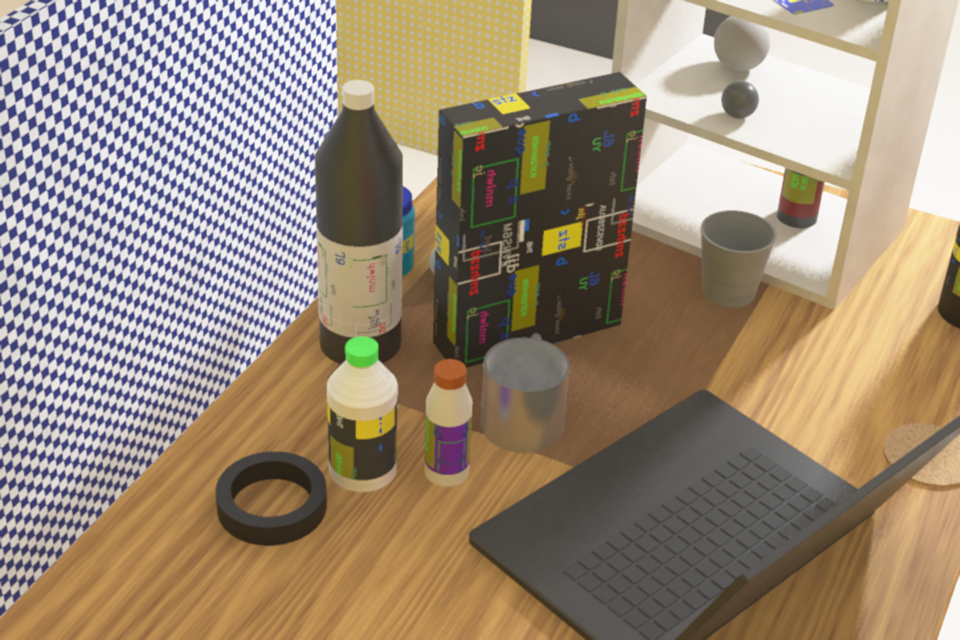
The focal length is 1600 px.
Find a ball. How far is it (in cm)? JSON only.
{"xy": [741, 44], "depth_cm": 184.9}
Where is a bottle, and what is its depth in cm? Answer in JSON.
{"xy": [448, 425], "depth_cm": 150.2}
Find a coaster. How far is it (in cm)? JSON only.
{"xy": [938, 467], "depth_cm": 159.2}
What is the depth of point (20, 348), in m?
1.789
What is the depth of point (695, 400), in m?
1.648
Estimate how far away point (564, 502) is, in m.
1.520
